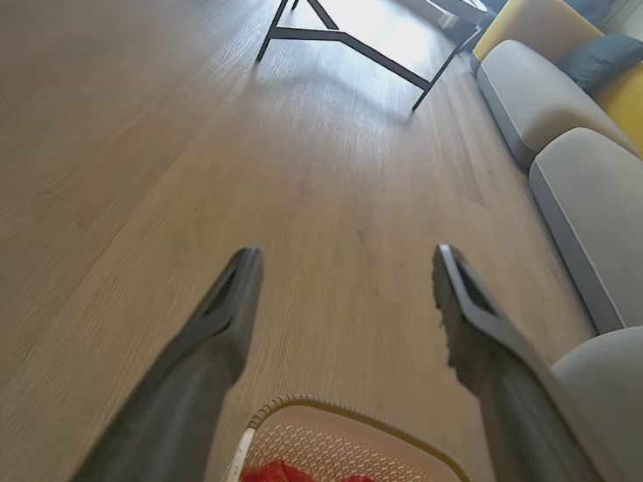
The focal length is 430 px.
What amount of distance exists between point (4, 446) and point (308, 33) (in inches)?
52.31

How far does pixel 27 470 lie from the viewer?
0.472 meters

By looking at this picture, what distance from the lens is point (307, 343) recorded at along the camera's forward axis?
72.9 centimetres

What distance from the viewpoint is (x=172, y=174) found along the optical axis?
84.2cm

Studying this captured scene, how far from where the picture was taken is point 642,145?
5.867 ft

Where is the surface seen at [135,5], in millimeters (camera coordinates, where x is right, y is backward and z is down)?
(-534, -1205, -676)

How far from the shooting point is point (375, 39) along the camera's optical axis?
206.2cm

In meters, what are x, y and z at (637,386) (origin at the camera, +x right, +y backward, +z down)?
(0.452, -0.581, 0.211)

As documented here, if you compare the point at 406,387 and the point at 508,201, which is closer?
the point at 406,387

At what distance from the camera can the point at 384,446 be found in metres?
0.522

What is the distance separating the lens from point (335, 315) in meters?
0.793

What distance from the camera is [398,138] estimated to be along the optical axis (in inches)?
56.74

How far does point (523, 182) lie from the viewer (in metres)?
1.731

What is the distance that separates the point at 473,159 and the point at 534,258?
50.7 centimetres

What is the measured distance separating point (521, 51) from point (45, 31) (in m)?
2.205

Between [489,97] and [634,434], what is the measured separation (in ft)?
6.775

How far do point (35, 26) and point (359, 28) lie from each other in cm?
151.7

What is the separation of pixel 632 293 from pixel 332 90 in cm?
110.3

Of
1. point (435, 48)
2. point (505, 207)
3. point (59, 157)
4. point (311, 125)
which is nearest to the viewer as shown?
point (59, 157)

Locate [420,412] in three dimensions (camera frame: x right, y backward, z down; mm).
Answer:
(168, -736, 292)

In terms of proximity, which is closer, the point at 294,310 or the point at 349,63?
the point at 294,310

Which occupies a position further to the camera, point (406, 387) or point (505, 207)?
point (505, 207)

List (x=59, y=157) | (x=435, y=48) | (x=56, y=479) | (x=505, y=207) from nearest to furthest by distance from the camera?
(x=56, y=479), (x=59, y=157), (x=505, y=207), (x=435, y=48)
